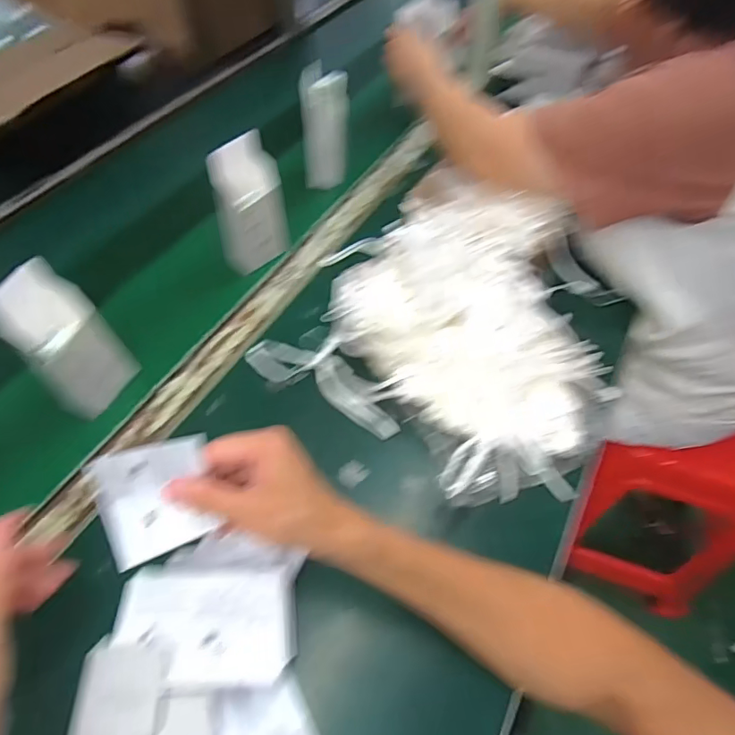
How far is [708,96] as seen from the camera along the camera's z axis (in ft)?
1.562

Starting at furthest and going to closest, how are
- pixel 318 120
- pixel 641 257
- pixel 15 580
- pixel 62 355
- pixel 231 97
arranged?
pixel 231 97
pixel 318 120
pixel 641 257
pixel 62 355
pixel 15 580

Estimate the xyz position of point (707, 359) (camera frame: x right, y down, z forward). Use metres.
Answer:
(0.414, -0.010, 0.620)

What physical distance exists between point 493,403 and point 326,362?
0.192 meters

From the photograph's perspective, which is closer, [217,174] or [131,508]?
[131,508]

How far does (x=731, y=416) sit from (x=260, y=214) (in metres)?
0.665

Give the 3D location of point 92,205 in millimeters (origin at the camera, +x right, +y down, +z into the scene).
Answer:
(-439, -259, 814)

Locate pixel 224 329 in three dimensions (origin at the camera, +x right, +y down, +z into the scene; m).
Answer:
(-0.174, -0.046, 0.624)

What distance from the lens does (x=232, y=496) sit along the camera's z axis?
0.373 m

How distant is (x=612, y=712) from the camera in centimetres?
35.7

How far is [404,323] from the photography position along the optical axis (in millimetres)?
551

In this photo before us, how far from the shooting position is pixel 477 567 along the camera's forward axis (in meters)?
0.390

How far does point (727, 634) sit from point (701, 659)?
80mm

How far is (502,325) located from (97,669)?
0.455 metres

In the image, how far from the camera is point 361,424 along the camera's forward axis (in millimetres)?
555

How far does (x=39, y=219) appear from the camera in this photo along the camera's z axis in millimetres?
761

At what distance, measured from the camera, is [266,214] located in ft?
2.114

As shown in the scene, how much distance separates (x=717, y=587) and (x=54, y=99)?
1585 millimetres

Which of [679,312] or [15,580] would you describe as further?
[679,312]

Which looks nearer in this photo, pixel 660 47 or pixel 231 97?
pixel 660 47

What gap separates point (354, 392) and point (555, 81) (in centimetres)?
69.1

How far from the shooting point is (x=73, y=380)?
0.504 meters

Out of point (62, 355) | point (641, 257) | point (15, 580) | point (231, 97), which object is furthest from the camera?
point (231, 97)
